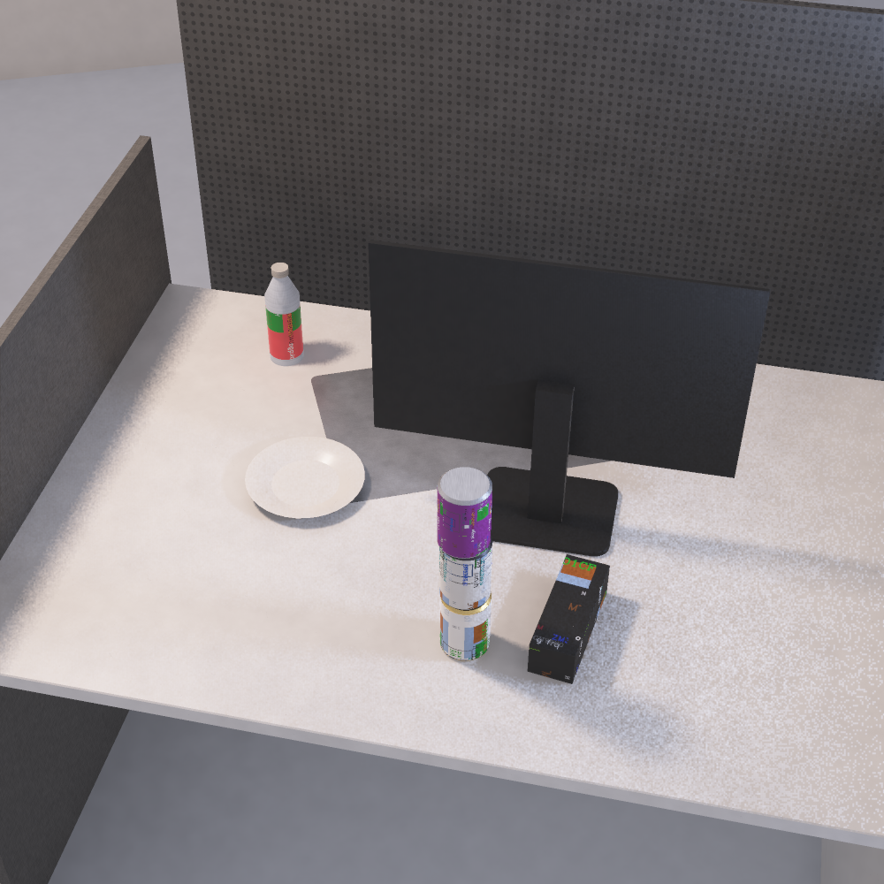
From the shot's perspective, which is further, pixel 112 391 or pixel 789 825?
pixel 112 391

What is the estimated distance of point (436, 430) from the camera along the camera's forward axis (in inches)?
91.14

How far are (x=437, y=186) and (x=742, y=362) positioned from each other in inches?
38.19

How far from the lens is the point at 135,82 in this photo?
4964 millimetres

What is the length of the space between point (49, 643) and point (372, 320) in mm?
681

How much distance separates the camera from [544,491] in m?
2.317

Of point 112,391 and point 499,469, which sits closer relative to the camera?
point 499,469

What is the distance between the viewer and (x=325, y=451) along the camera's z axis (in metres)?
2.480

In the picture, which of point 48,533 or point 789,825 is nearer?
point 789,825

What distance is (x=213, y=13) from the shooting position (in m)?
2.734

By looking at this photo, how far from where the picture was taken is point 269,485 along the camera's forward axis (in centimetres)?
242.5

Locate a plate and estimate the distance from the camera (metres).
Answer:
(304,477), 2.442 metres

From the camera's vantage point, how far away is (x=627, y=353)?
2.138m

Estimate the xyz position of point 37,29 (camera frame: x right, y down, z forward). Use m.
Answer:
(-1.349, -1.375, 4.882)

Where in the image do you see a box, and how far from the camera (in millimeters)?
(568,619), 2137 millimeters

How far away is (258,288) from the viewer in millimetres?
3145

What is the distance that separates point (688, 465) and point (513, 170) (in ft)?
2.717

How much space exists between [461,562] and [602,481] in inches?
19.28

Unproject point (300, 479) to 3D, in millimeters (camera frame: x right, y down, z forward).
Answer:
(-236, 63, 2439)
